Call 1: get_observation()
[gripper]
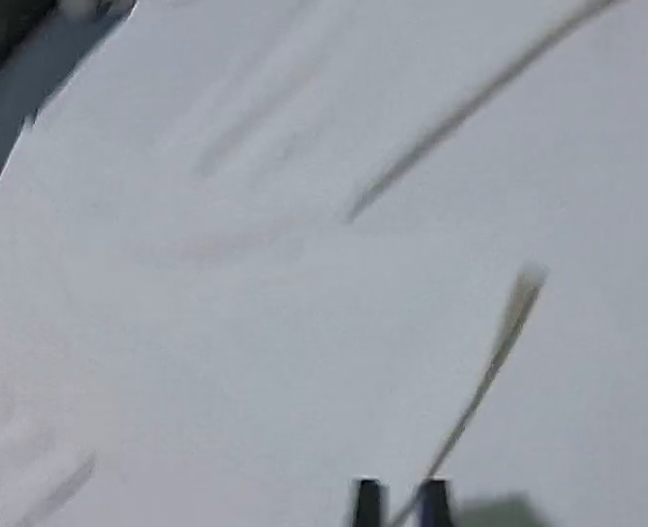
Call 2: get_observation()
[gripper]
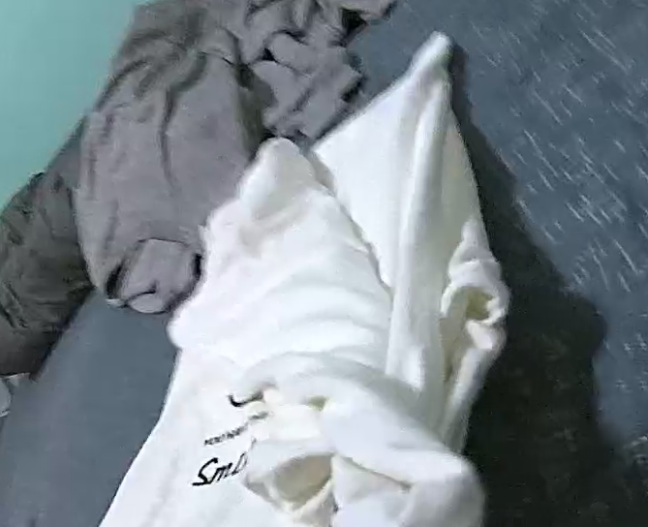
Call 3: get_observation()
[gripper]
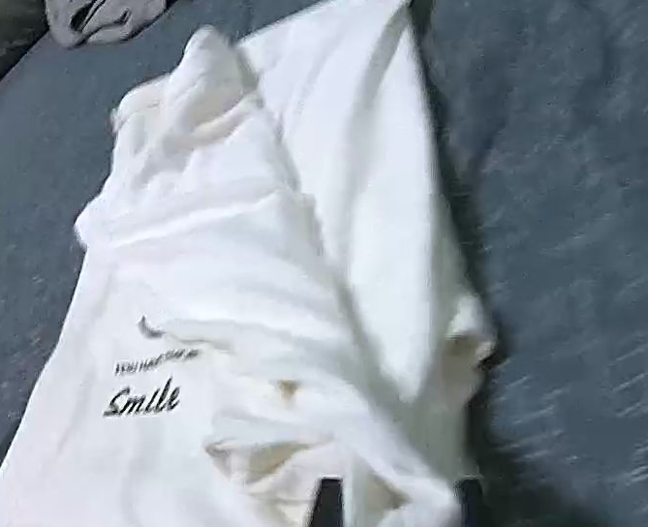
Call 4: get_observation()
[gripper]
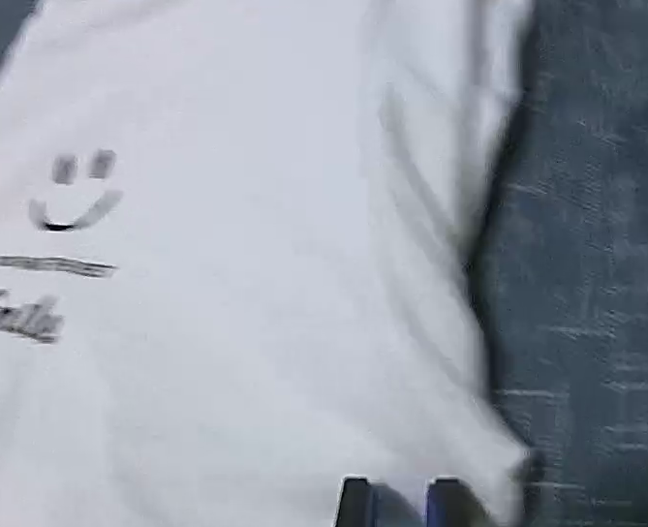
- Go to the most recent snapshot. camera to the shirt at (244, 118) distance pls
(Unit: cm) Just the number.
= 18.5
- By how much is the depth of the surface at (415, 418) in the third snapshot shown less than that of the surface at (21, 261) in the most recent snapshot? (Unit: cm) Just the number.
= 4.1
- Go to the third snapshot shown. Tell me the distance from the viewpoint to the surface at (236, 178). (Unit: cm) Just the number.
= 27.5
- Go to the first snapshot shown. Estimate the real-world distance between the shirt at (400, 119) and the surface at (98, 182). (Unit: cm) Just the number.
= 21.2
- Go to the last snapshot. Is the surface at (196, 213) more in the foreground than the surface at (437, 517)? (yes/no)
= no
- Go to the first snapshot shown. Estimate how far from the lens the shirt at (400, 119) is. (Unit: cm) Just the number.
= 21.0
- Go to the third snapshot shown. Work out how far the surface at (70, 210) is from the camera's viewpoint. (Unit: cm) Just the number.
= 44.0
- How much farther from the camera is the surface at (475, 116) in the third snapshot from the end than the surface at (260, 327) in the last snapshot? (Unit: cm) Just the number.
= 13.0
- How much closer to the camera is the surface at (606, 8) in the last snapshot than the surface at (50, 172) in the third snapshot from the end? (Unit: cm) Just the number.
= 79.5
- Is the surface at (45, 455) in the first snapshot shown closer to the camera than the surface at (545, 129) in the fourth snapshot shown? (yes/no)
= no
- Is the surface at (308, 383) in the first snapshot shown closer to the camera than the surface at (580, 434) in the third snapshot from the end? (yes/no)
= no
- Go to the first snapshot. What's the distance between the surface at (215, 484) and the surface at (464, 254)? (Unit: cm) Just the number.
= 10.9
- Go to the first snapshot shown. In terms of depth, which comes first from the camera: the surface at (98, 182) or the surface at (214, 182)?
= surface at (214, 182)
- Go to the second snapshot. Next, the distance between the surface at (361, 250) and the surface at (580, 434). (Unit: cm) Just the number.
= 13.6
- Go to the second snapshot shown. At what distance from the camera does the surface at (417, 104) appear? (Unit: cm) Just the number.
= 29.6
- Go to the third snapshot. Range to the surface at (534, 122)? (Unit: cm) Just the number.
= 21.8
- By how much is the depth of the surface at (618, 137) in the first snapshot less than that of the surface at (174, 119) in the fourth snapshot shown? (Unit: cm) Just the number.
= 4.4
